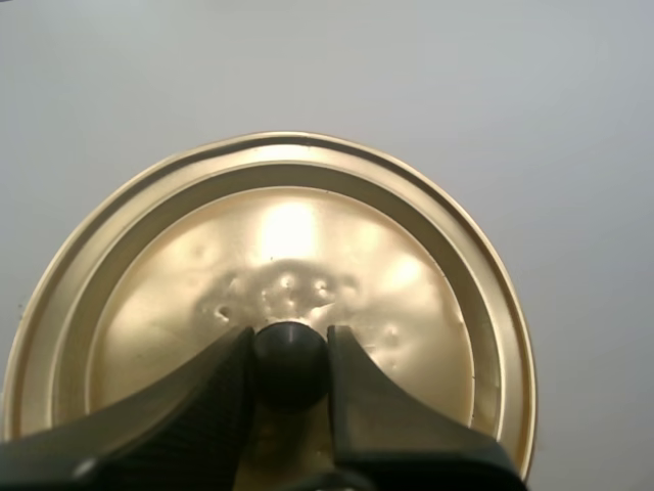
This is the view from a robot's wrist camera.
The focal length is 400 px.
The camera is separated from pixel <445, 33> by 13 in.
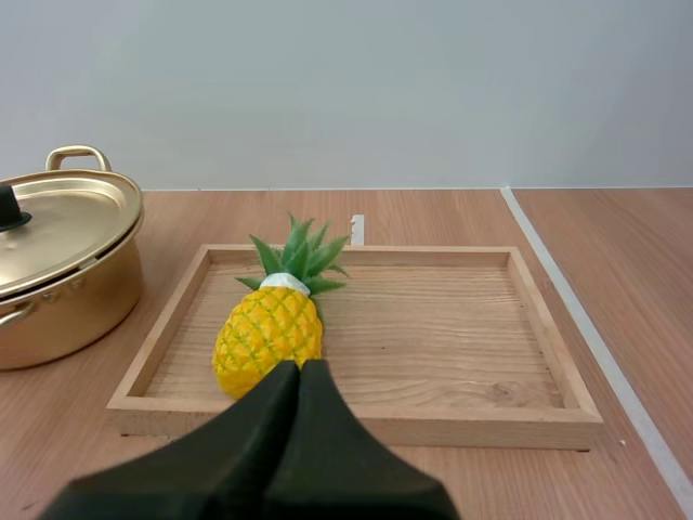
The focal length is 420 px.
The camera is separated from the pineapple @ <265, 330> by 8 in.
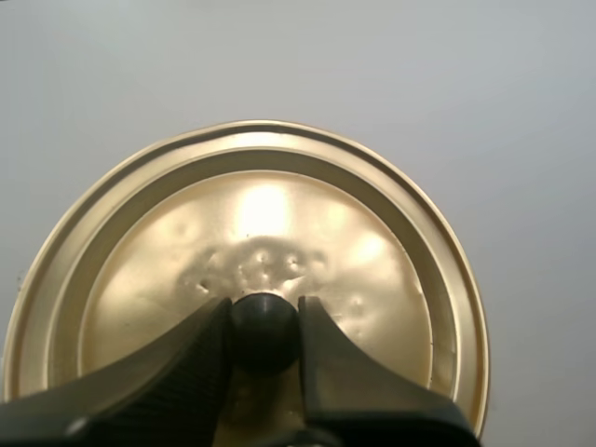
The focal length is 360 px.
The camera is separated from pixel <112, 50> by 9 in.
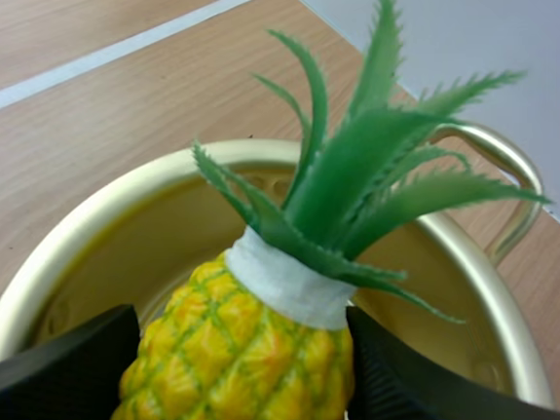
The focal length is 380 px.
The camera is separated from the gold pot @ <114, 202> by 5 in.
